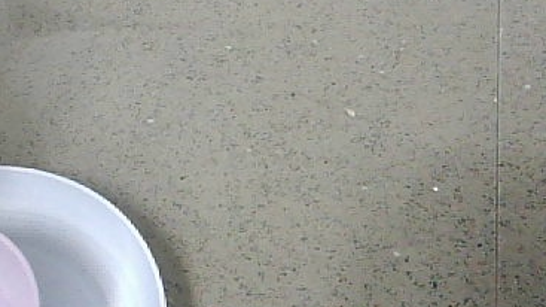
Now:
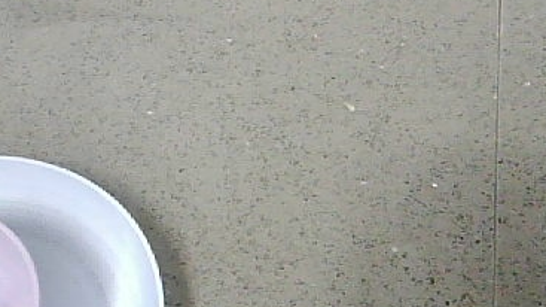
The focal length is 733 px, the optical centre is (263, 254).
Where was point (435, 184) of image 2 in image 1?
[436, 188]
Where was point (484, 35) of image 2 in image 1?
[483, 38]
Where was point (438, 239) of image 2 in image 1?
[440, 243]
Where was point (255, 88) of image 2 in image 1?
[255, 95]
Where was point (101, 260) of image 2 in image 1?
[104, 268]
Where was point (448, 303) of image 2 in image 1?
out of view
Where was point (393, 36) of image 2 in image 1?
[392, 41]
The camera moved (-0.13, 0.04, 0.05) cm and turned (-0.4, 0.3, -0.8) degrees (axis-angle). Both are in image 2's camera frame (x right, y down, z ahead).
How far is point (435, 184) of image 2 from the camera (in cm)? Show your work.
Same point in image 1: (436, 188)
Lens distortion: small
Corrected for the turn = (436, 188) rotated by (0.4, -0.3, 0.8) degrees = (433, 185)
Disparity in x = 433 − 435 = -2 px, too small to triangulate
Depth ≈ 44.0 cm
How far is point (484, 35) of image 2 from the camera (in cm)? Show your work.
Same point in image 1: (483, 38)
Lens distortion: small
Corrected for the turn = (483, 38) rotated by (0.4, -0.3, 0.8) degrees = (482, 36)
Disparity in x = 482 − 484 = -2 px, too small to triangulate
Depth ≈ 50.9 cm
